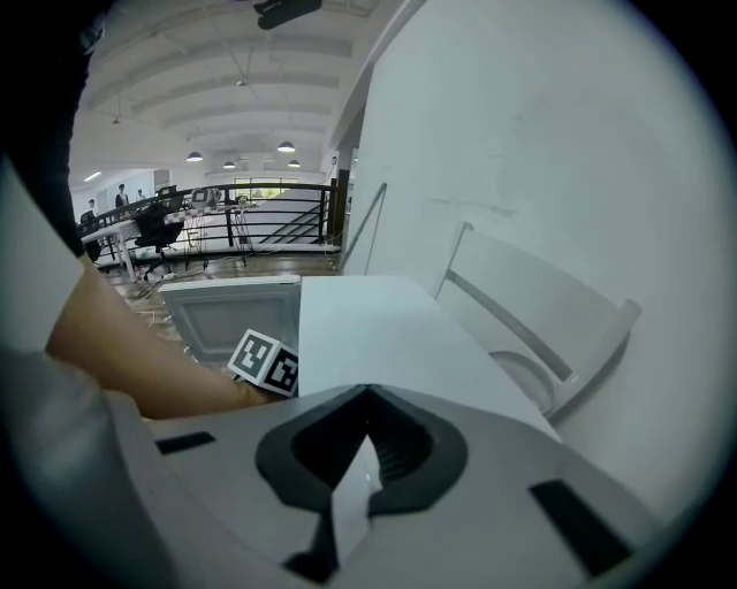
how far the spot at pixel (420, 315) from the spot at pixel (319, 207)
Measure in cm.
Best guess: 262.4 centimeters.
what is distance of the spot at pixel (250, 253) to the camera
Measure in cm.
Estimated at 214.4 centimeters.
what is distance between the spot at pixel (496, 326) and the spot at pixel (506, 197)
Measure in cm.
About 24.5 centimeters apart.
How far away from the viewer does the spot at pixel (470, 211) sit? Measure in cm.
Close to 34.0 centimeters.
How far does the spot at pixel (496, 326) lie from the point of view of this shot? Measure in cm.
Somewhere near 26.9 centimeters.
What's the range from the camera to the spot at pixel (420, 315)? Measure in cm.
Estimated at 29.4 centimeters.
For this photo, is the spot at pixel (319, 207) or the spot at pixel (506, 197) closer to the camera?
The spot at pixel (506, 197) is closer.
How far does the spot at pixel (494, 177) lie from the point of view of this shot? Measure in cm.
26.9 centimeters, roughly.
